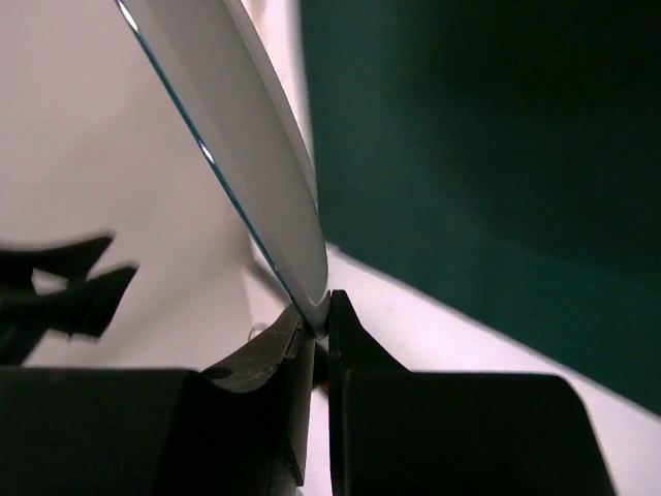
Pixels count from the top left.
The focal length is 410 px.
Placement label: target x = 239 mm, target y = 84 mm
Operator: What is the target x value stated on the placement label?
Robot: 239 mm
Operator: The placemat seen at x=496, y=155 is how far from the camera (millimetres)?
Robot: 241 millimetres
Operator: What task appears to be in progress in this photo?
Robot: Handling a plate-like object
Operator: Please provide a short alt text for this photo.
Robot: Black gripper jaws hold a thin, pale, plate-like object by its edge beside a dark green surface.
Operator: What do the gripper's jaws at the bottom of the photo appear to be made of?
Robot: The jaws appear to be made of black plastic or a similar dark, rigid material.
